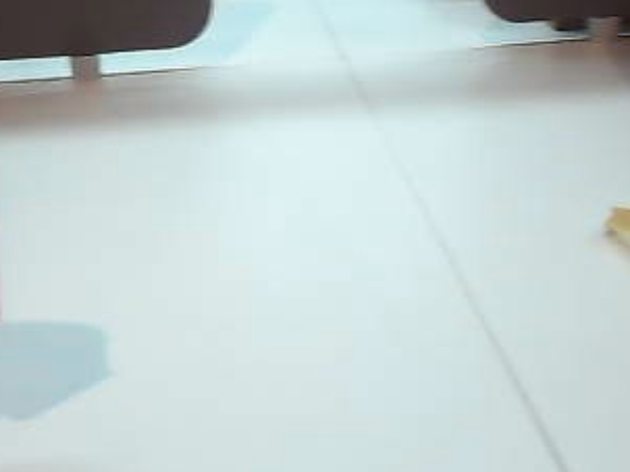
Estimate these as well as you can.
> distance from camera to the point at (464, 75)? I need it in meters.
0.710 meters
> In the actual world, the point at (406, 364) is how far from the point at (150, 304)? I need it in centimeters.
12.4 centimeters
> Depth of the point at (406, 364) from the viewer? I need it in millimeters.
400 millimeters
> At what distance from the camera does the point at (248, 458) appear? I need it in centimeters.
35.0 centimeters
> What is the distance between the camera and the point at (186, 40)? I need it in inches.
28.1 inches
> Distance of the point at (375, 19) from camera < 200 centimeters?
Yes
